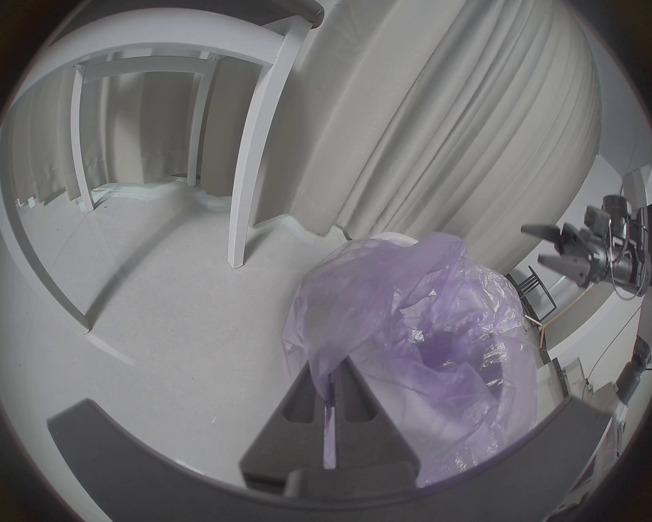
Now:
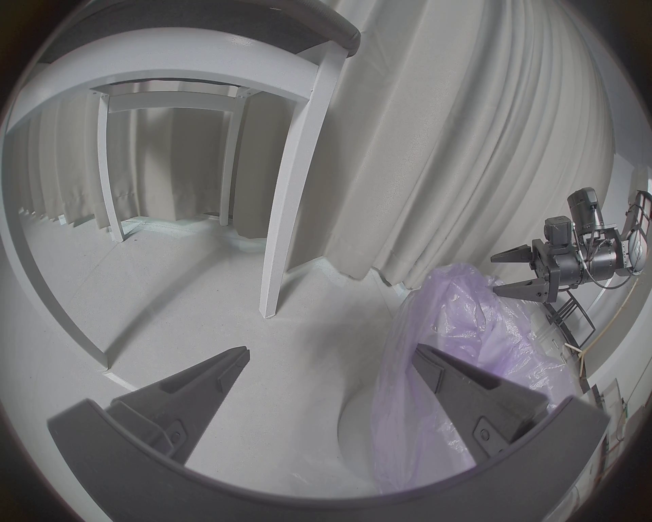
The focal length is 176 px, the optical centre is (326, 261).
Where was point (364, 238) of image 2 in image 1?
[327, 195]
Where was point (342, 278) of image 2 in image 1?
[307, 234]
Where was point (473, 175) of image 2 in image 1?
[434, 142]
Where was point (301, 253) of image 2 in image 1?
[266, 210]
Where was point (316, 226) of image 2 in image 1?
[281, 182]
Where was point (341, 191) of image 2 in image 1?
[306, 150]
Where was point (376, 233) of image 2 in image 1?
[338, 191]
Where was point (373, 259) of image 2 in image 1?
[336, 215]
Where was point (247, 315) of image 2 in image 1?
[217, 266]
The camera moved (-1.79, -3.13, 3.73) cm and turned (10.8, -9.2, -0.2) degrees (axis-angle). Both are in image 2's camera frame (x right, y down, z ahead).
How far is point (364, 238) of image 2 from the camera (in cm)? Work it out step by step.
In image 1: (327, 195)
Lens distortion: small
Without the rotation = (327, 195) rotated by (-10.8, 9.2, 0.2) degrees = (355, 230)
Shift in x = 355 − 364 = -9 px, too small to triangulate
Depth ≈ 44.5 cm
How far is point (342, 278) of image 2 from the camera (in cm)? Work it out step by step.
In image 1: (307, 234)
Lens distortion: small
Without the rotation = (307, 234) rotated by (-10.8, 9.2, 0.2) degrees = (336, 267)
Shift in y = 267 − 278 = -11 px
Pixels from centre = 267 − 261 = 6 px
Depth = (focal length × move down − pixels from centre × move ahead) ÷ shift = (176 × (-3.13) − 6 × 3.73) ÷ (-11) = (-550.88 − 22.38) ÷ (-11) = -573.26 ÷ (-11) = 52.1 cm
